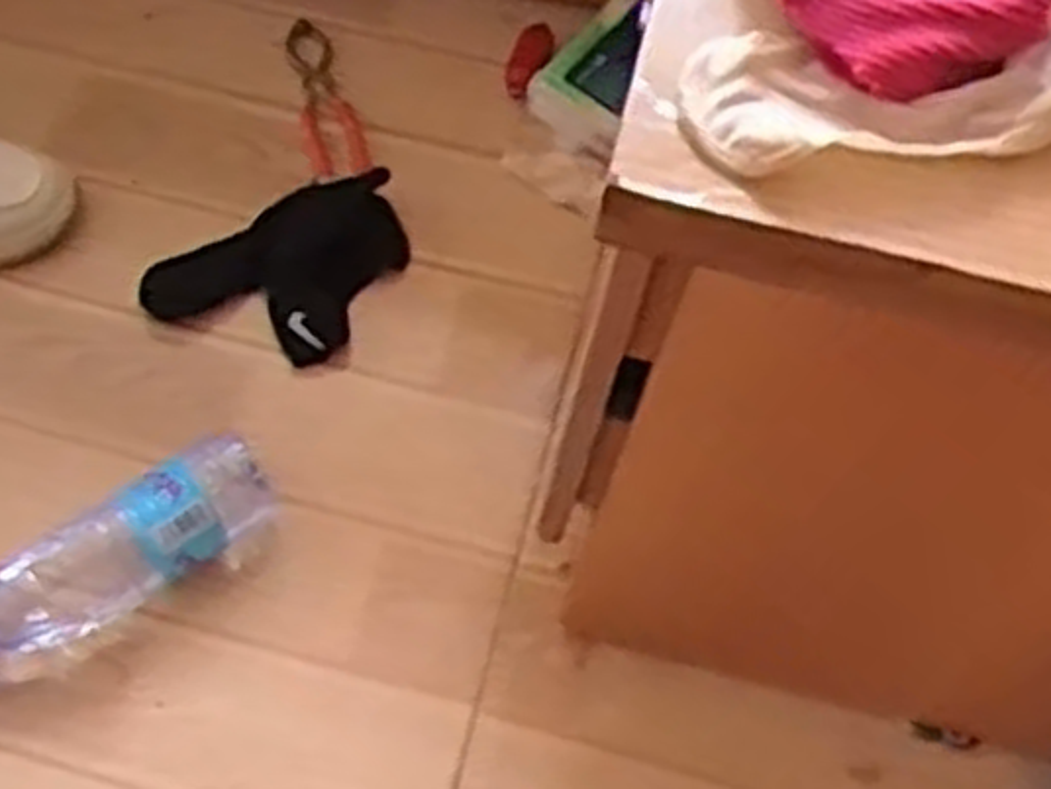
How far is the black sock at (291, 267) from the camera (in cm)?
102.5
